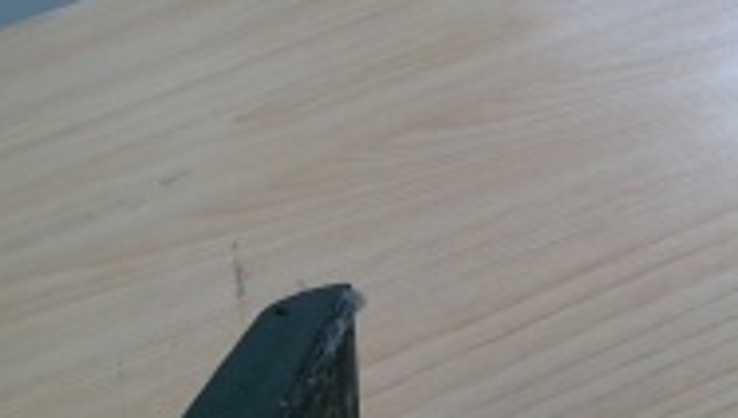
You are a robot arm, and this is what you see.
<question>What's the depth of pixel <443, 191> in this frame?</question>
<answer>about 308 millimeters</answer>
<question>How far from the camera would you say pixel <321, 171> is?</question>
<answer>about 338 millimeters</answer>
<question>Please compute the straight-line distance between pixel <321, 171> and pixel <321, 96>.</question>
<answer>about 52 millimeters</answer>
